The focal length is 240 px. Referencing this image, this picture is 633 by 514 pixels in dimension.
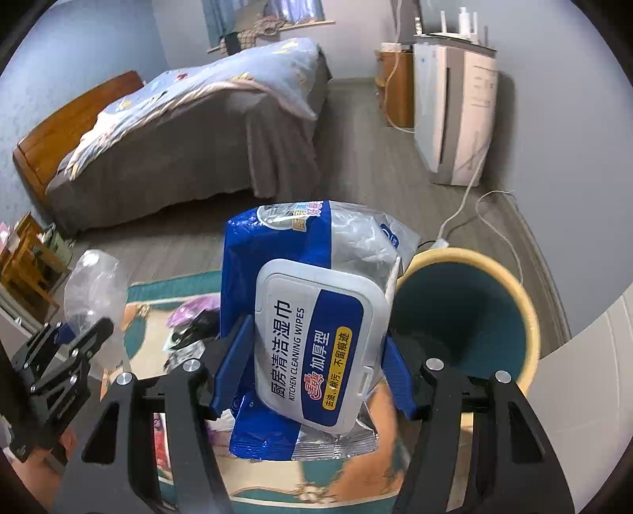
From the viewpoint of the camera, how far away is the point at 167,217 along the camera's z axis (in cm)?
100.0

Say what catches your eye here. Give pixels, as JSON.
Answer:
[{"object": "cable", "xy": [463, 201]}, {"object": "bin", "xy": [526, 308]}, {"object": "purple wrapper", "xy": [194, 308]}, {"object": "clear bag", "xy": [93, 288]}]

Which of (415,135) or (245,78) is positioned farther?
(415,135)

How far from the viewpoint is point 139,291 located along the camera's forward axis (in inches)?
16.36

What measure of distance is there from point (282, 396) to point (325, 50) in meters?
3.204

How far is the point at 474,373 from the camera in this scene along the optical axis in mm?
349

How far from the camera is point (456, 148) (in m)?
0.721

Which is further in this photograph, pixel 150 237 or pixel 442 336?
pixel 150 237

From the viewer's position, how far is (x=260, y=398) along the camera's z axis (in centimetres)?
12.4

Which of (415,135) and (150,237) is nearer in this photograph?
(150,237)

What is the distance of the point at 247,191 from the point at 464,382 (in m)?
1.051

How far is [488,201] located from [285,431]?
1002 millimetres

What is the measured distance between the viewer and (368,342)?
0.094 m

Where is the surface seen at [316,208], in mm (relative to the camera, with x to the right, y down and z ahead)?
(1, -22, 105)

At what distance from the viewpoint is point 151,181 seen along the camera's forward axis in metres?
0.767

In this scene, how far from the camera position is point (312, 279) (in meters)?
0.098

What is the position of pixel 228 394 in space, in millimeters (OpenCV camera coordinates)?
(-29, 47, 71)

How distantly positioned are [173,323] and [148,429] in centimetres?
33.0
